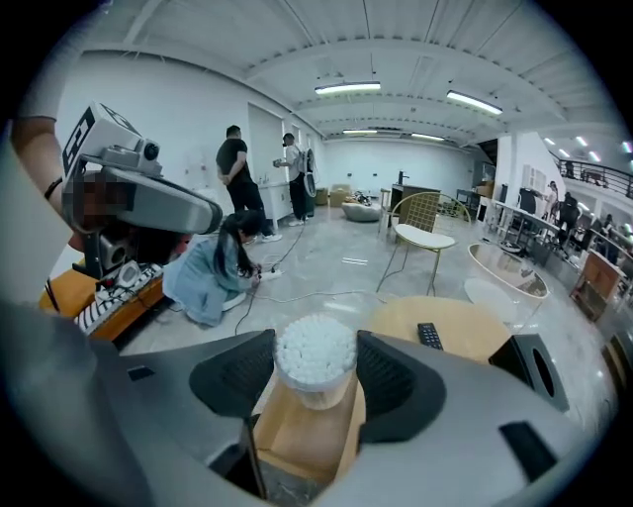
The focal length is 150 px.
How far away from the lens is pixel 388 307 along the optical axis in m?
0.395

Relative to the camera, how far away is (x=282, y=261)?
158.6cm

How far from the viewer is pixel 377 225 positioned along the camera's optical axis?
102.12 inches

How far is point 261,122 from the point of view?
7.797ft

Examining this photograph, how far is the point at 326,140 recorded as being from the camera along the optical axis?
464.4 centimetres

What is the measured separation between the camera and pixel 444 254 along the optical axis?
1539 mm

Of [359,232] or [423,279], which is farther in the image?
[359,232]

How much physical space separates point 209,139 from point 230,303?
7.104 feet

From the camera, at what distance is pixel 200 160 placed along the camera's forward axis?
4.083 ft

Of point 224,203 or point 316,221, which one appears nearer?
point 224,203

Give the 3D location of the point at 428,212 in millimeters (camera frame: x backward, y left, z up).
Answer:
(-1517, -1371, 520)

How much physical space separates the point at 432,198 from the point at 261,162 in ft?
9.793

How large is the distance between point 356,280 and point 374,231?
1378 millimetres

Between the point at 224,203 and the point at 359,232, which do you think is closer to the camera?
the point at 224,203

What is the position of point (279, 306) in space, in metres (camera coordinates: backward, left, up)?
(-1.024, 0.264, -0.371)

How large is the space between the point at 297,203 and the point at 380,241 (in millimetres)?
1616

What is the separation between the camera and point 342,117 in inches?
140.48

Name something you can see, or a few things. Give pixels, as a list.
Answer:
- cotton-swab jar (315, 357)
